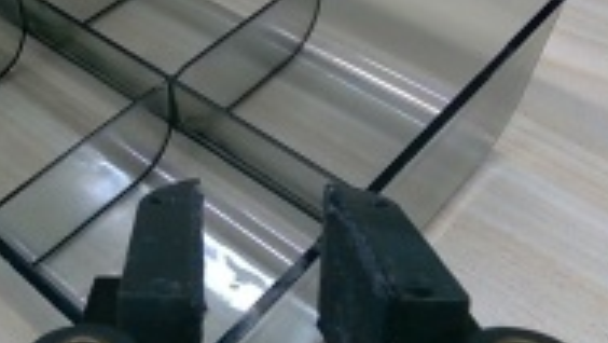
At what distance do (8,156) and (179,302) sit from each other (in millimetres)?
125

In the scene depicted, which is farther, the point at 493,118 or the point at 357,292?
the point at 493,118

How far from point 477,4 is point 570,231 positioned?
0.057 meters

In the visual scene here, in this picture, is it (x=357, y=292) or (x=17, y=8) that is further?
(x=17, y=8)

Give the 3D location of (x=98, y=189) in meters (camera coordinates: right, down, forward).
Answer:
(-0.051, 0.004, 0.169)

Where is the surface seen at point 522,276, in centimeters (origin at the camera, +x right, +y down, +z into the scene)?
(4.8, 2.4, 16.5)

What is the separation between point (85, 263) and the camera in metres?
0.155

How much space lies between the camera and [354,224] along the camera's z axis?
8.6 cm

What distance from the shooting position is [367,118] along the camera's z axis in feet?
0.631

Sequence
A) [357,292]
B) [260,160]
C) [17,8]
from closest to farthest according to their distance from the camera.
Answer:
1. [357,292]
2. [260,160]
3. [17,8]

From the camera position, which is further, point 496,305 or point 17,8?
point 17,8

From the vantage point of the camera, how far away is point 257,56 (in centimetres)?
19.1

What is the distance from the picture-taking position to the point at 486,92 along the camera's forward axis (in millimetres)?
145

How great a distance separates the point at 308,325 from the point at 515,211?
0.070 m

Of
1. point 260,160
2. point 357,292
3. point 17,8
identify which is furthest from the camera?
point 17,8

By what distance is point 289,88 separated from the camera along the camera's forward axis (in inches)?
7.79

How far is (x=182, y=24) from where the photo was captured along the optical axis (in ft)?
0.705

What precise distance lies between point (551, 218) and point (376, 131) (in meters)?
0.047

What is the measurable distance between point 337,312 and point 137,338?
0.027 metres

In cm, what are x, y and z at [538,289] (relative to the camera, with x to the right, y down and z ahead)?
(5.1, 2.6, 16.3)

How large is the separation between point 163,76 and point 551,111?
0.106 m

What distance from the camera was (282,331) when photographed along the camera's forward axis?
113 mm

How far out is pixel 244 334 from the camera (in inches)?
3.94
